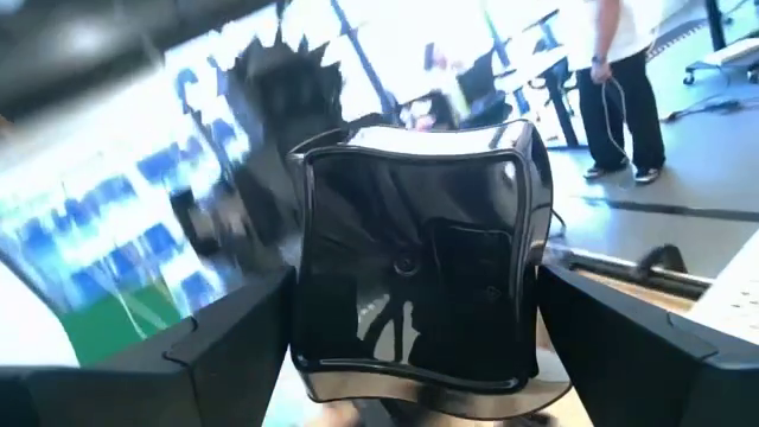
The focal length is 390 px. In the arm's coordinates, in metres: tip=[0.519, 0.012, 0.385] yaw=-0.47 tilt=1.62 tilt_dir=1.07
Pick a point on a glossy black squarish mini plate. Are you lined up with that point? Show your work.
Glossy black squarish mini plate: at (414, 248)
Spot straight below the gripper: (425, 279)
Error right in the image ≈ 0.003 m
Error up in the image ≈ -0.010 m, after correcting for the viewing angle (in raw pixels, the point is above the landing spot)
Image right, in the arm's axes = (cos(yaw), sin(yaw)) = (cos(-0.47), sin(-0.47)) = (0.892, -0.453)
Image up, in the arm's axes = (-sin(yaw), cos(yaw)) = (0.453, 0.892)
Move = error right × image right + error up × image up = 0.003 × (0.892, -0.453) + (-0.010) × (0.453, 0.892) = (-0.002, -0.010) m
New position = tip + move = (0.519, 0.012) + (-0.002, -0.010) = (0.517, 0.002) m
Distance to move = √((-0.002)² + (-0.010)²) = 0.010 m
Lined up (within 0.02 m)? 0.010 < 0.02, so yes
